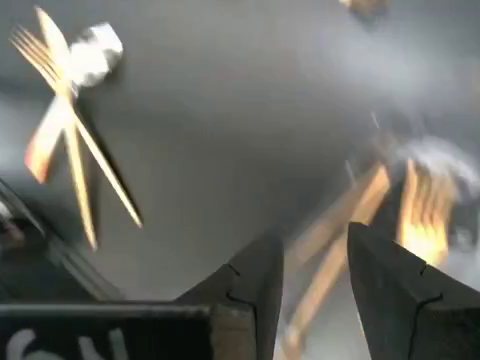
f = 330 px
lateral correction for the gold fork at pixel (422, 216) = right
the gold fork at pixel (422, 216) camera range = 22 cm
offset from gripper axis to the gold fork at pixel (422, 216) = right by 8 cm; down by 4 cm
